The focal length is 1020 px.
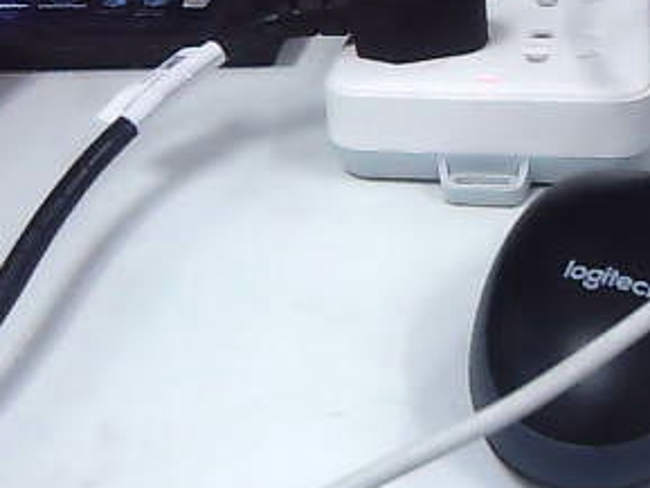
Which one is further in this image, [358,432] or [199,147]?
[199,147]

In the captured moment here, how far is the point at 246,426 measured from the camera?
212mm

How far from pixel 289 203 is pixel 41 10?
0.15 meters

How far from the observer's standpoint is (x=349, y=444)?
20.4cm

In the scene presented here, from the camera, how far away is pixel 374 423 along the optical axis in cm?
20.8

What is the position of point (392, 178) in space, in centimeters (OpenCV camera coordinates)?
(1.9, -1.8, 29.0)

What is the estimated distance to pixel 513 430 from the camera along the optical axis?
0.18m

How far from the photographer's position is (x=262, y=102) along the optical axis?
0.34 m

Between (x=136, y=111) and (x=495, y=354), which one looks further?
(x=136, y=111)

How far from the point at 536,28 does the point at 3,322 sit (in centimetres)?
16.6

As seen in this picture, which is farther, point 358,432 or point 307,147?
point 307,147

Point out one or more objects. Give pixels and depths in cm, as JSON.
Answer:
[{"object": "mouse", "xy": [599, 261], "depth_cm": 18.9}]

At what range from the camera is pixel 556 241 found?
0.20m

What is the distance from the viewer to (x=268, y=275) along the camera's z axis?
0.842 ft

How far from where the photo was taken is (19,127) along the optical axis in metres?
0.34

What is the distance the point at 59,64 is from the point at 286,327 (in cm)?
17.3

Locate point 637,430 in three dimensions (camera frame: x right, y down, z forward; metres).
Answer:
(0.054, 0.032, 0.171)

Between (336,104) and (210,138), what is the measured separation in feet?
0.18
